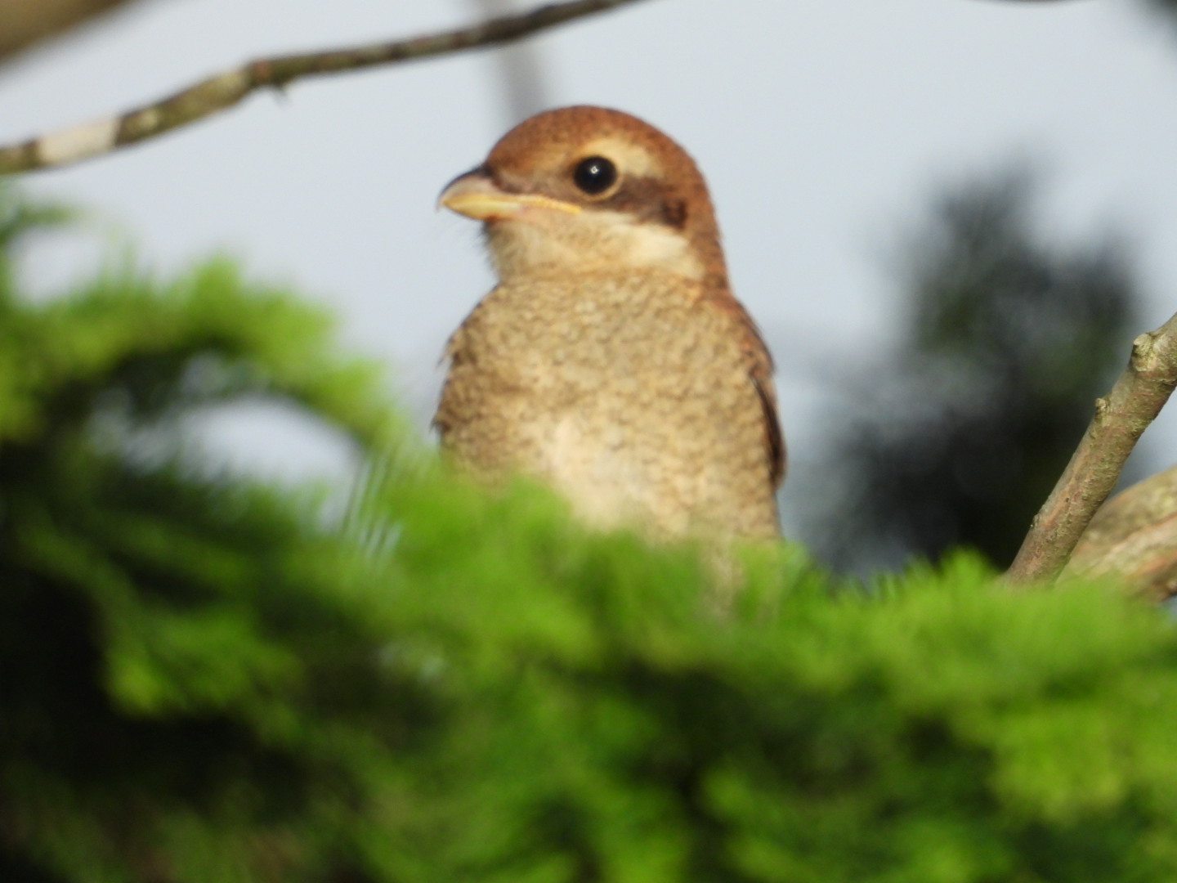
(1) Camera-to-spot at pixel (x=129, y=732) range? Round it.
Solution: The spot at pixel (x=129, y=732) appears at a camera distance of 19 cm.
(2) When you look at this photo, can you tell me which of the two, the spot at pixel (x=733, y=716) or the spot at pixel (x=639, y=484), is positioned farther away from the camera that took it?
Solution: Of the spot at pixel (x=733, y=716) and the spot at pixel (x=639, y=484), the more remote from the camera is the spot at pixel (x=639, y=484).
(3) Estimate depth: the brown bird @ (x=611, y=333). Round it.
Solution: The depth of the brown bird @ (x=611, y=333) is 32 cm.
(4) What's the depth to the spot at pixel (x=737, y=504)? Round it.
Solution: From the viewpoint of this photo, the spot at pixel (x=737, y=504) is 32 cm away.
